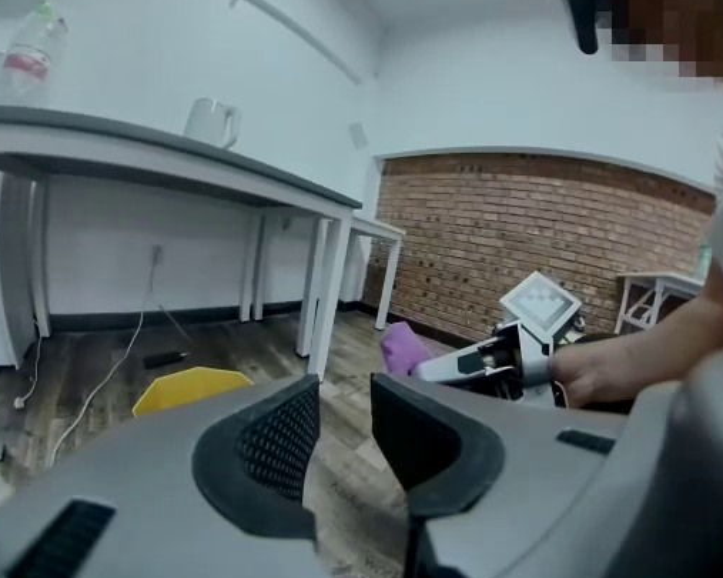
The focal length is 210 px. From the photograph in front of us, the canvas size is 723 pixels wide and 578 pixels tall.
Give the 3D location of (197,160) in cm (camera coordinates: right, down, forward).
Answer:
(-33.4, -26.1, 32.5)

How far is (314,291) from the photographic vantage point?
0.981 m

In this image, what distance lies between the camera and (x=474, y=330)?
144.7cm

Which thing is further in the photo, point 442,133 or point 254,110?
point 442,133

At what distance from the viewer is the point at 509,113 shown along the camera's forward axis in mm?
1080

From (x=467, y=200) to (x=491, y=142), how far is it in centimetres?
45.8

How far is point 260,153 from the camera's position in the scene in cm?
108.0

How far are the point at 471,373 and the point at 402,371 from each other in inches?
2.87

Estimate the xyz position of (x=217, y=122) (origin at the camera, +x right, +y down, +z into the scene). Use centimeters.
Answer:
(-46.2, -54.0, 49.2)

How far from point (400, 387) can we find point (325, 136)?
1.802 metres

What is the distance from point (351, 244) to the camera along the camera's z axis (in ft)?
5.900

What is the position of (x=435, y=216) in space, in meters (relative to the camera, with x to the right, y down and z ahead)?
(0.584, -0.562, 1.584)

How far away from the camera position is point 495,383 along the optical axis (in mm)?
203

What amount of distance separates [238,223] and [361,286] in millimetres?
1215

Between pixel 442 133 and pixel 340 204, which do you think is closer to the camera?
pixel 340 204

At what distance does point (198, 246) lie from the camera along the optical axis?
0.955 metres

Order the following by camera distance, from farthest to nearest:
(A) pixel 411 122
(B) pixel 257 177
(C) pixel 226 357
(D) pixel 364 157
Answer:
(D) pixel 364 157
(A) pixel 411 122
(C) pixel 226 357
(B) pixel 257 177

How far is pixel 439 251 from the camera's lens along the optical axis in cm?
158.2

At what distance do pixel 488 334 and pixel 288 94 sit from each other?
2138 millimetres

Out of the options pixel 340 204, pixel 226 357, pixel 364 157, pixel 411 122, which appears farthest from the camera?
pixel 364 157

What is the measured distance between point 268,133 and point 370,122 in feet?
3.598

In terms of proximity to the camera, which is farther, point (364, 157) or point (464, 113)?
point (364, 157)

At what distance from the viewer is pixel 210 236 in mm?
991
